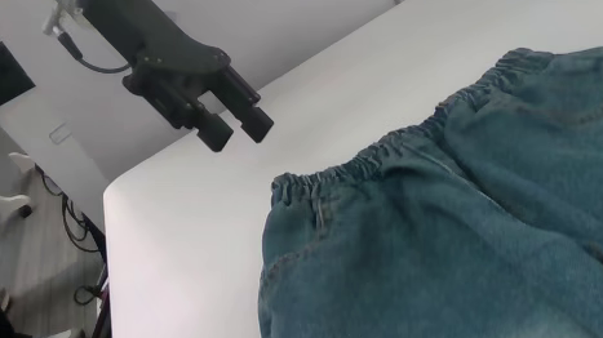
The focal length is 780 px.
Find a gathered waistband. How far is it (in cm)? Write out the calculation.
Location: (522, 61)
Edge pixels: (282, 201), (553, 54)
Apparent size = sqrt((553 - 282)^2 + (201 - 54)^2) = 308 px
True size ≈ 23.5 cm
Depth = focal length * true size / apparent size = 780 * 23.5 / 308 = 59.5 cm
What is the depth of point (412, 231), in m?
0.511
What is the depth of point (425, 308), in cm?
44.7
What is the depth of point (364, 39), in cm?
86.2
